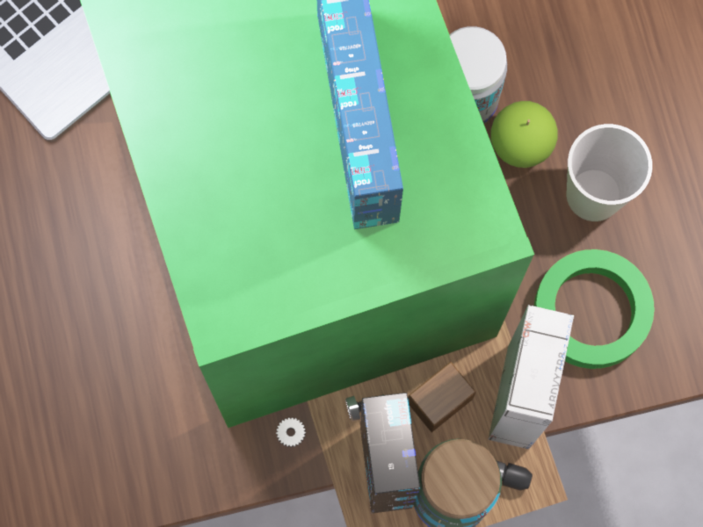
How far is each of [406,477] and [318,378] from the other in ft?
0.455

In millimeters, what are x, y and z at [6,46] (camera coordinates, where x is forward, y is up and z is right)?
(1598, 214, -340)

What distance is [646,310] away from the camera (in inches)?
59.93

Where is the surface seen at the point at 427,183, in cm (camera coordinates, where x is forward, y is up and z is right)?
(125.1, 6.2, 5.9)

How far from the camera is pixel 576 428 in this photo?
153.2 centimetres

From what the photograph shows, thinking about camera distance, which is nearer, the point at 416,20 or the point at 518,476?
the point at 416,20

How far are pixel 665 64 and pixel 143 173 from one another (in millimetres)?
606

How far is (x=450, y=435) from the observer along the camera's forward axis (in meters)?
1.516

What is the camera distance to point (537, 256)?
1559mm

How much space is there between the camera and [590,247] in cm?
156.2

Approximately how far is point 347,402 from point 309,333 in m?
0.279

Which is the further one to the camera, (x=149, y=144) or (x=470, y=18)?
(x=470, y=18)

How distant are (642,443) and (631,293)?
31.45 inches

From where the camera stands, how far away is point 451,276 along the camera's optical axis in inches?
48.52

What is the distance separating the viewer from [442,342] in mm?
1470

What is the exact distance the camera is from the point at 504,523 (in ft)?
7.401

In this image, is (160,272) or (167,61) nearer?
(167,61)
